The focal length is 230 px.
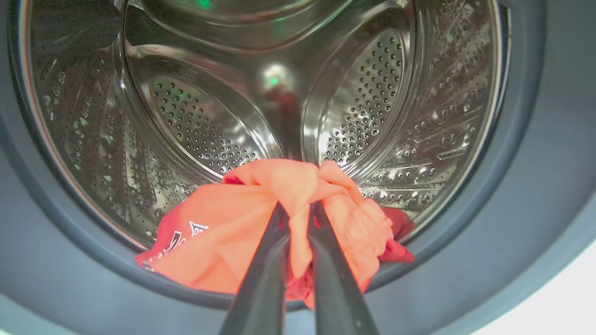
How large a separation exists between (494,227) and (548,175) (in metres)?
0.040

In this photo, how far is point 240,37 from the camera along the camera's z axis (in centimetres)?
34.4

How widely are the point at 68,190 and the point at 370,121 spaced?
14.96 inches

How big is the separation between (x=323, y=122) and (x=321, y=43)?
0.125 meters

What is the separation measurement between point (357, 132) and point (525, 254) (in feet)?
1.005

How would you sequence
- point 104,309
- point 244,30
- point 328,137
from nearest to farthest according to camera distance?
1. point 104,309
2. point 244,30
3. point 328,137

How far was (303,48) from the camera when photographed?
35.2 cm

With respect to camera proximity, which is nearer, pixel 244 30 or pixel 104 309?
pixel 104 309

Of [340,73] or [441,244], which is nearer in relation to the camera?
[441,244]

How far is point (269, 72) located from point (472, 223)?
353mm

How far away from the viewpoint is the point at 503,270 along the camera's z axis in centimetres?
11.9

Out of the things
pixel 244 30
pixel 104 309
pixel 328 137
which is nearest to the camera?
pixel 104 309

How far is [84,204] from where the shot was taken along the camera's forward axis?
0.186 m

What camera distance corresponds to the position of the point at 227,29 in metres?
0.335

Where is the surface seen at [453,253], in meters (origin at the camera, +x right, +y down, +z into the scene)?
(0.102, 0.049, 0.148)

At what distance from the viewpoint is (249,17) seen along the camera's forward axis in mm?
322

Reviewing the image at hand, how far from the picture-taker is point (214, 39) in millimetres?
346

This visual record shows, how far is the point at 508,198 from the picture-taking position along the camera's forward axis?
121mm

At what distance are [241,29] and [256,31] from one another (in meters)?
0.022

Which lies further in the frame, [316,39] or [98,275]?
[316,39]

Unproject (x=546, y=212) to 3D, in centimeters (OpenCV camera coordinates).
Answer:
(11.6, 1.6, 10.1)

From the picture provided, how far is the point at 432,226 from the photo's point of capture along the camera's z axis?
16.9cm

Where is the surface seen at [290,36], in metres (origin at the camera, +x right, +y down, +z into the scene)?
(-0.013, -0.220, 0.343)
